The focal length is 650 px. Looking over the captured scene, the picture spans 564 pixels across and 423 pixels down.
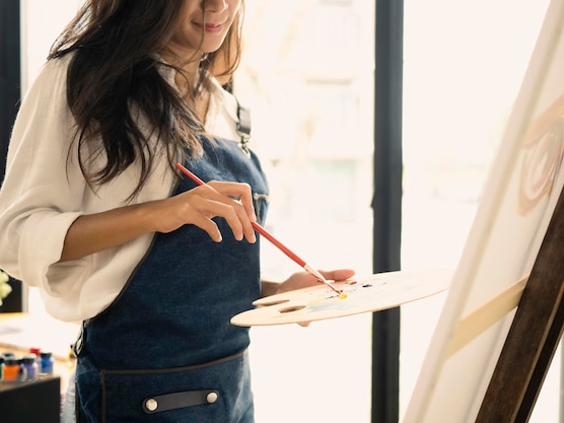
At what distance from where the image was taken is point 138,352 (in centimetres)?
104

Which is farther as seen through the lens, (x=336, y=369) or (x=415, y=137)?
(x=336, y=369)

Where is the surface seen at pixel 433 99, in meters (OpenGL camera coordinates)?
(0.46, 0.34, -1.97)

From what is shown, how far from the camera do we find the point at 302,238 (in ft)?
9.27

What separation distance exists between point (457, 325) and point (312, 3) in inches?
97.1

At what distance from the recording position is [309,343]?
8.86 ft

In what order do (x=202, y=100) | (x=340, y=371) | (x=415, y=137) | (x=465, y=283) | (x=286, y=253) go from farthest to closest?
(x=340, y=371) → (x=415, y=137) → (x=202, y=100) → (x=286, y=253) → (x=465, y=283)

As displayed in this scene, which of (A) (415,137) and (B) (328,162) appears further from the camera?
(B) (328,162)

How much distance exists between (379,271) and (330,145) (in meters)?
1.05

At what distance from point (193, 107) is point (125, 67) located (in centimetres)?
22

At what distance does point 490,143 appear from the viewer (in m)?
2.00

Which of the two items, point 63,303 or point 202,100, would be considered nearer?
point 63,303

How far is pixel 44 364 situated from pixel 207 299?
2.25 feet

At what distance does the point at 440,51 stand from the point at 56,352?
4.76ft

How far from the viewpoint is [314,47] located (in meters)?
2.76

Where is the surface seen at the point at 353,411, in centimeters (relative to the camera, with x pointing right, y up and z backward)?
(29, -82, -266)

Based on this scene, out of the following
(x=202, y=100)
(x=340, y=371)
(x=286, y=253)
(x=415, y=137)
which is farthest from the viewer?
(x=340, y=371)

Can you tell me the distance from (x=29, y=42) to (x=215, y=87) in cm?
140

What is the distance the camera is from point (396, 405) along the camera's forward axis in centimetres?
194

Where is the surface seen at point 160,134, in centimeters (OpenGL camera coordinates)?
(-19, 12, -105)

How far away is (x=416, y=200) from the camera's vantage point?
6.97 ft

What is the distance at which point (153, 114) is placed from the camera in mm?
1063

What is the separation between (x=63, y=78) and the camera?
3.35ft
